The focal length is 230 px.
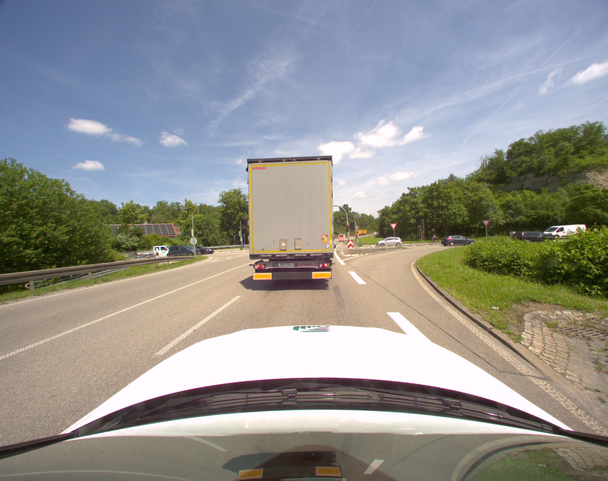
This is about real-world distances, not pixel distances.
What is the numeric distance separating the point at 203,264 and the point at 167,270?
2933 millimetres

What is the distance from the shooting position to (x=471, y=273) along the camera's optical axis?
727 centimetres

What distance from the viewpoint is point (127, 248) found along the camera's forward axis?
158 feet

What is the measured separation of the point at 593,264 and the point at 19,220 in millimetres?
24185

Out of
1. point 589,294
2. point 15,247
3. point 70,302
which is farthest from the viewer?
point 15,247

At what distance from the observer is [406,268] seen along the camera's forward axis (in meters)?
11.2

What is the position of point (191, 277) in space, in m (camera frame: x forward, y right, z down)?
(10.37, -5.33, 1.69)

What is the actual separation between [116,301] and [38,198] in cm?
1512

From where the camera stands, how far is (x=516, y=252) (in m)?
8.25

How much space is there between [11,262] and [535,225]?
3220 inches

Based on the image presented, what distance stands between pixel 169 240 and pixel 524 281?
64.5 meters

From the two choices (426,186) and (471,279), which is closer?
(471,279)

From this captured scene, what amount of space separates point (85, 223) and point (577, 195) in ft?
248

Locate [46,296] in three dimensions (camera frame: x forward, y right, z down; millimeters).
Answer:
(7129, -8196, 1755)

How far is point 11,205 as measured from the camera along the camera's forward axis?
48.1 feet

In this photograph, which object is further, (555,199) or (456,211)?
(555,199)

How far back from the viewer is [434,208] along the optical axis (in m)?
48.6

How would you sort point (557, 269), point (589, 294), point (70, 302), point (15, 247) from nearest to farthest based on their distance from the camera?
point (589, 294)
point (557, 269)
point (70, 302)
point (15, 247)

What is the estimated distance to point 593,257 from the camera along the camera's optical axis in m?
4.97

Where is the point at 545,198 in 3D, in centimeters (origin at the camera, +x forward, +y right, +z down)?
(5407, 5648, -963)

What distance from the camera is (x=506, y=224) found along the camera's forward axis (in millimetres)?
57866

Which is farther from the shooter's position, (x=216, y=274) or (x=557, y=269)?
(x=216, y=274)

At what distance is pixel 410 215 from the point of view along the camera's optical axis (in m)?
49.5
